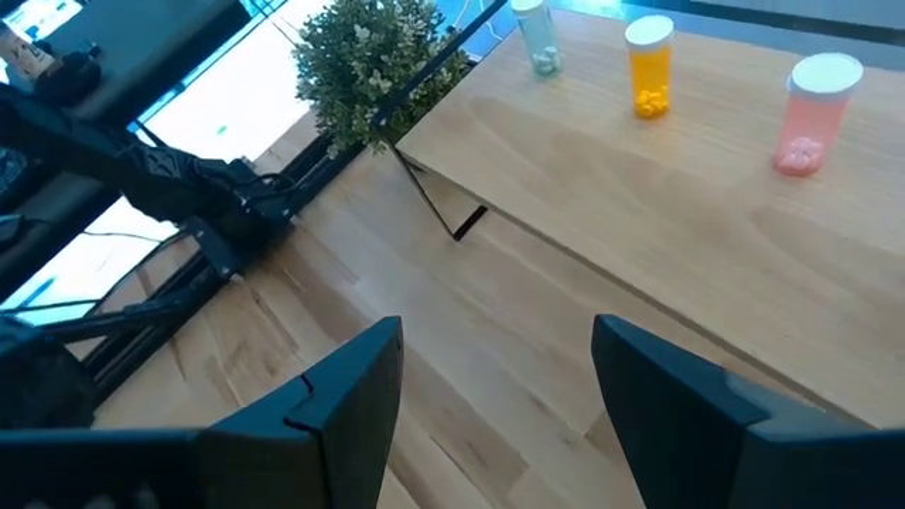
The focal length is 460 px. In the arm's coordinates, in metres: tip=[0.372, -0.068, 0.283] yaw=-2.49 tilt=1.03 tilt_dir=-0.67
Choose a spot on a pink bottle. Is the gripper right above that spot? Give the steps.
Pink bottle: at (812, 116)
Where the gripper would land: (601, 457)
Gap right in the picture ~ 0.130 m
Gap up in the picture ~ 0.133 m
Picture right, in the arm's axes = (cos(yaw), sin(yaw)) = (cos(-2.49), sin(-2.49)) = (-0.795, -0.606)
Picture up, in the arm's axes = (-sin(yaw), cos(yaw)) = (0.606, -0.795)
Move = gap right * picture right + gap up * picture up = 0.130 * (-0.795, -0.606) + 0.133 * (0.606, -0.795) = (-0.023, -0.185) m
New position = tip + move = (0.372, -0.068) + (-0.023, -0.185) = (0.349, -0.253) m
Distance to move = sqrt((-0.023)**2 + (-0.185)**2) = 0.186 m
Lined up (within 0.02 m)? 0.186 >= 0.02, so no
